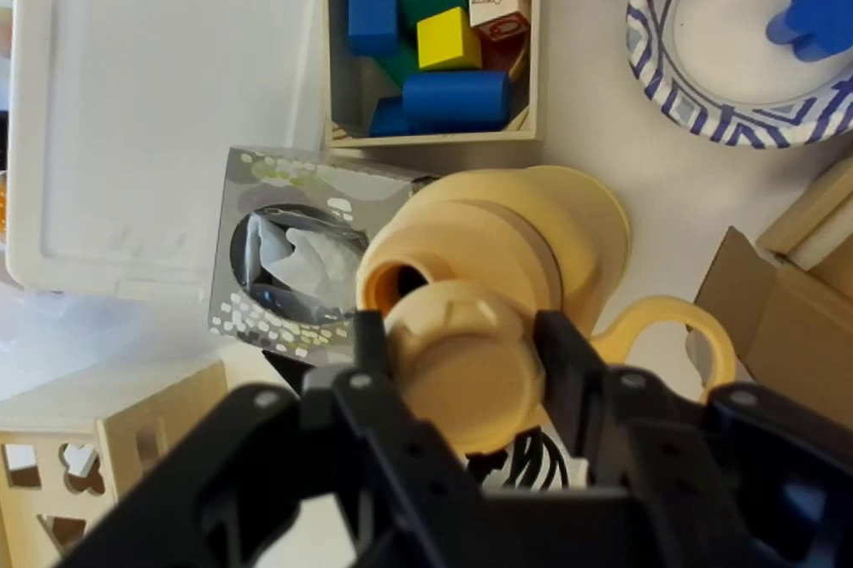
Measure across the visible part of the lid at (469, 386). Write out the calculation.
Real size ≈ 4.6 cm
Edge pixels: (453, 280), (479, 453)
Size in the image = √((479 - 453)² + (453 - 280)²) = 175 px
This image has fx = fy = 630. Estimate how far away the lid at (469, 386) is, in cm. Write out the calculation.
Distance = focal length × real size / size in the image = 630 × 4.6 / 175 = 16.6 cm
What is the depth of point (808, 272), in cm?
37.5
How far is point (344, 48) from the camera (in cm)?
42.9
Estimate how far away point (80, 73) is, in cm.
42.2
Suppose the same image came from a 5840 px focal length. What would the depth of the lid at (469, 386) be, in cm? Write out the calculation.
Distance = focal length × real size / size in the image = 5840 × 4.6 / 175 = 153.5 cm
